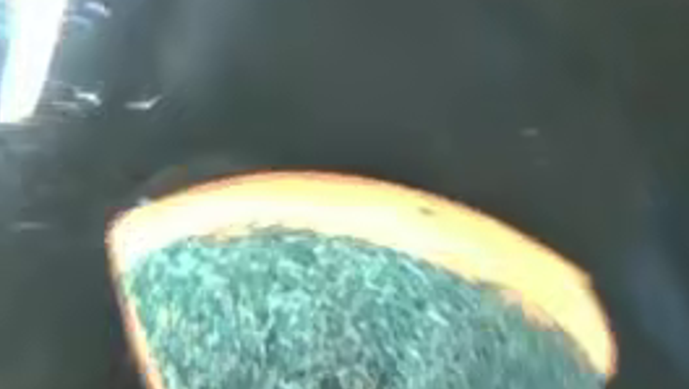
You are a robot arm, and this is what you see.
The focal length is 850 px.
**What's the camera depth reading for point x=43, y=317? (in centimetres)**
Around 10.4 centimetres

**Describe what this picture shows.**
A sponge-like object with a rough green face and a yellow-orange edge sits against a dark, slightly shiny surface, with a bright glare in the top left corner.

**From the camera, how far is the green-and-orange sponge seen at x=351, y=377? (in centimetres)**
Around 8.3 centimetres

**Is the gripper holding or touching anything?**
No gripper contact can be seen.

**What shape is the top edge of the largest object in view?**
Its top edge is a rounded curve.

